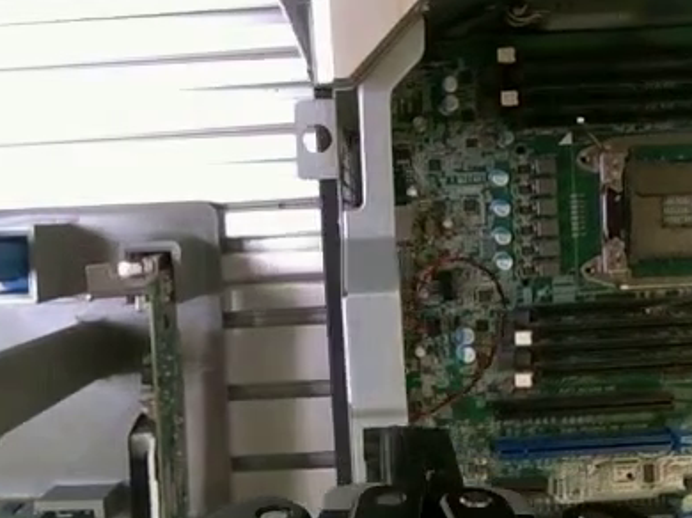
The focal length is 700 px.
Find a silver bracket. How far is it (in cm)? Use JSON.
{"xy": [318, 164], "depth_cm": 21.5}
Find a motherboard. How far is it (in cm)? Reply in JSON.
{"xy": [666, 259], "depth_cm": 34.8}
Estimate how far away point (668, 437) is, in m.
0.353
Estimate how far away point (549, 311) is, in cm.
34.9
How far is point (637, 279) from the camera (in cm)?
34.8
